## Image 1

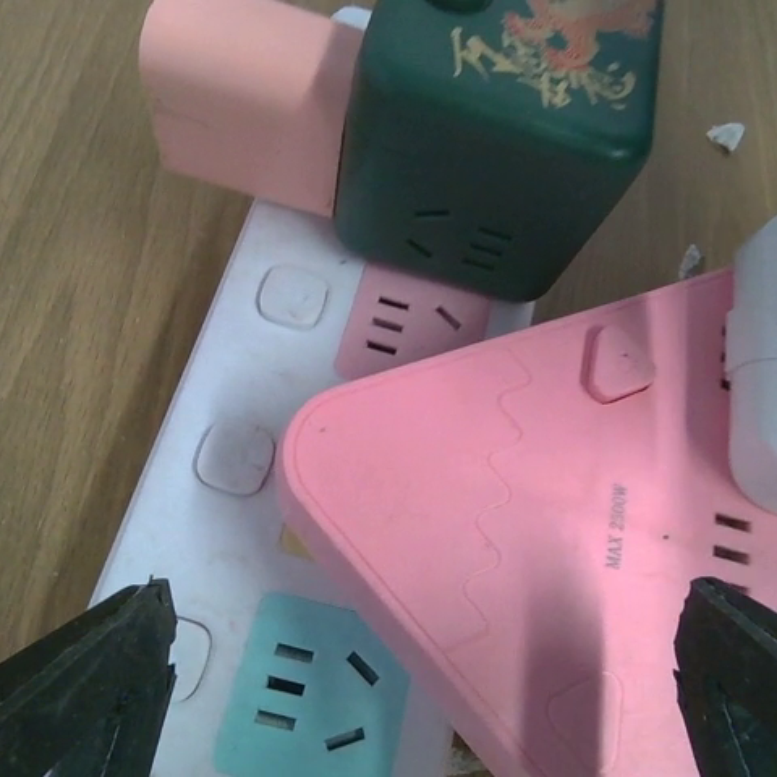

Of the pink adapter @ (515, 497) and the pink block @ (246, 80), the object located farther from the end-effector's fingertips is the pink block.
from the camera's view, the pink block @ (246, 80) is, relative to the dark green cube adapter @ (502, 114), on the left.
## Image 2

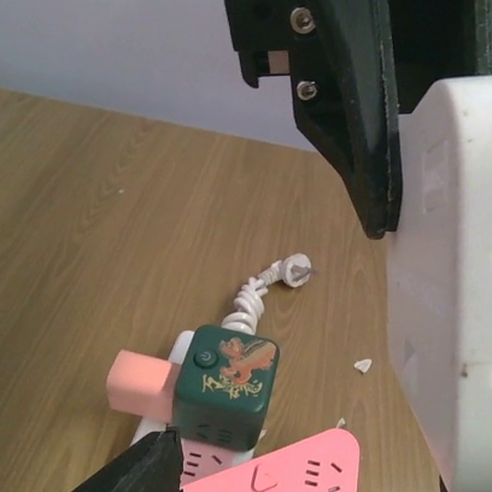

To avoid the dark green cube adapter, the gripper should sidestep right.
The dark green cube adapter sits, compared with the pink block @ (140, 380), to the right in the photo.
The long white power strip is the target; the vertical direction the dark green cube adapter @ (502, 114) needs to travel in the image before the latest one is down.
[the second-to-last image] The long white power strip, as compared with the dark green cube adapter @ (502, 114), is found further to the left in the image.
